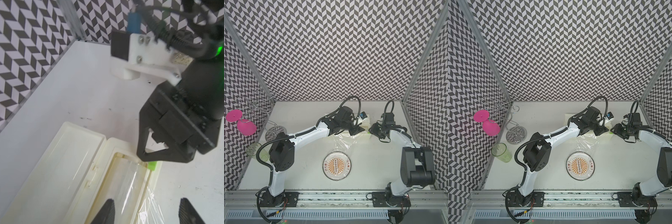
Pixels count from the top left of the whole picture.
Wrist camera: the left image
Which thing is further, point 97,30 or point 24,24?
point 97,30

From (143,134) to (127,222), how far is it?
0.149 meters

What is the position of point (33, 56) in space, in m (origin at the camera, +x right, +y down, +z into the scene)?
(-0.226, -0.152, 0.458)

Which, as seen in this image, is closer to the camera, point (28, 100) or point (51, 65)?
point (28, 100)

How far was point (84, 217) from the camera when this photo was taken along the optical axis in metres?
0.233

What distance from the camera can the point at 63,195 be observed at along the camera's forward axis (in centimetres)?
26.1

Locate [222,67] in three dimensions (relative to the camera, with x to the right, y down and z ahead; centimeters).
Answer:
(8.6, -3.3, 9.9)

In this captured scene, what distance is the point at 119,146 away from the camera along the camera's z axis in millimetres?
276

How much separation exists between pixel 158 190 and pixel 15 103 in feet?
1.397

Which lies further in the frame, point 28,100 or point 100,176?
point 28,100

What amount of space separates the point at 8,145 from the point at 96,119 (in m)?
0.212

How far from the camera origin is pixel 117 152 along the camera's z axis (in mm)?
271

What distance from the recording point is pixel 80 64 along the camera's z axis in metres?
0.466

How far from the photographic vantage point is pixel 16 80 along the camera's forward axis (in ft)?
1.415

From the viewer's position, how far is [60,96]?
410mm

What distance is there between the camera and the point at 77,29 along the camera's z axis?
563 millimetres

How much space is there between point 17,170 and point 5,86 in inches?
8.25

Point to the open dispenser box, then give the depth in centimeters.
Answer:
(79, 161), 28.8 centimeters
